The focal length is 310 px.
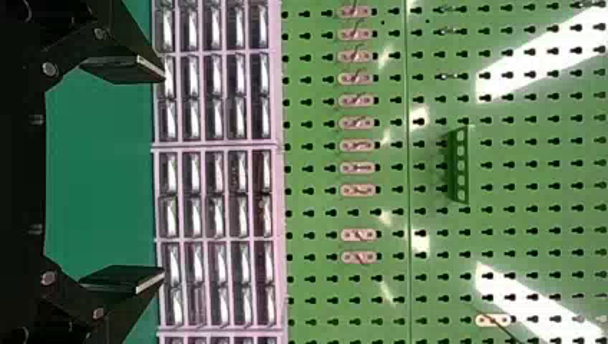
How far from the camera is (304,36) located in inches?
27.55

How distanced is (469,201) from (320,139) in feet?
1.096

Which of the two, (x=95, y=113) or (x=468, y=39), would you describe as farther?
(x=468, y=39)

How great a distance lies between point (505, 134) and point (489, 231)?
0.220 meters

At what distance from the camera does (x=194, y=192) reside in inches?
21.34

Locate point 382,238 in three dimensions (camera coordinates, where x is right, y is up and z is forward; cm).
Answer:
(17.1, -14.2, 69.0)

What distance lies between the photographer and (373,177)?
68.9 centimetres

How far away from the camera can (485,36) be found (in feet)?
2.225

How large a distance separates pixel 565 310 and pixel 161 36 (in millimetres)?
1002

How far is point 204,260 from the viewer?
549 mm

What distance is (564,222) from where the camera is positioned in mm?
678

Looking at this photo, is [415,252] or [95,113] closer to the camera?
[95,113]

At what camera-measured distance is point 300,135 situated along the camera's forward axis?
27.29 inches

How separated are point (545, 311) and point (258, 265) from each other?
25.44 inches

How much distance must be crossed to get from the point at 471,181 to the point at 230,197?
485mm

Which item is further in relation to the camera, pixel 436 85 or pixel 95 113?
pixel 436 85

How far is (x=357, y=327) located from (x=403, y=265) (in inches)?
6.83

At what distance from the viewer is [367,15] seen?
2.246 ft

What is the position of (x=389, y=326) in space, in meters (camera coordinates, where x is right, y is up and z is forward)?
(0.188, -0.340, 0.692)

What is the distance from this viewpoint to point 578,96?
68.3 centimetres

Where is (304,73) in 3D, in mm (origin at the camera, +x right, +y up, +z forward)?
(-2, 226, 691)
